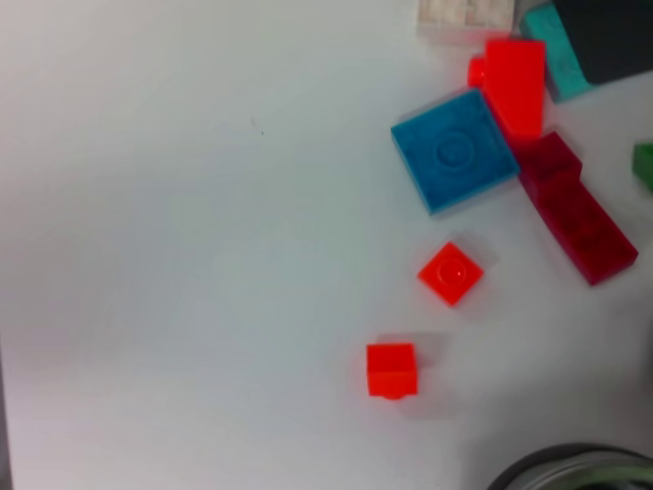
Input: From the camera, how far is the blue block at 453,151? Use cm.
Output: 20.7
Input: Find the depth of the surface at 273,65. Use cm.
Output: 22.1
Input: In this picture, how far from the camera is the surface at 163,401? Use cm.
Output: 21.0
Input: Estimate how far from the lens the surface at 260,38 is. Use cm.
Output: 22.2
